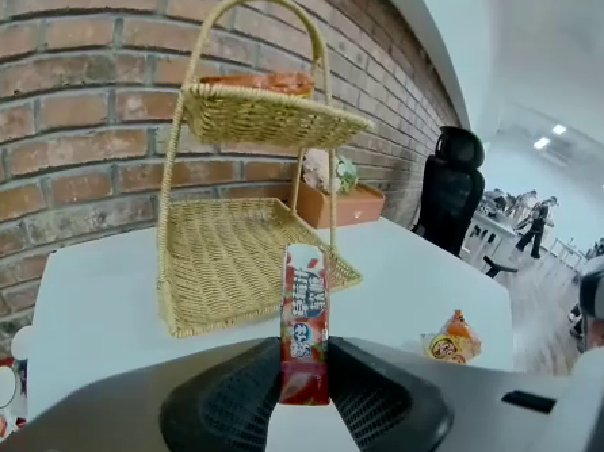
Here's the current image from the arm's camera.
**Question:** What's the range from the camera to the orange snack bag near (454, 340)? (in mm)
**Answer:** 185mm.

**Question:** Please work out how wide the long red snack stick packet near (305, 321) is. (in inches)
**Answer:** 1.0in.

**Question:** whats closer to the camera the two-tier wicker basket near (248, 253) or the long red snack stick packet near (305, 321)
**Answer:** The long red snack stick packet.

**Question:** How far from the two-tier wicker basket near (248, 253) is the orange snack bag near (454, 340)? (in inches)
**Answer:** 11.6in.

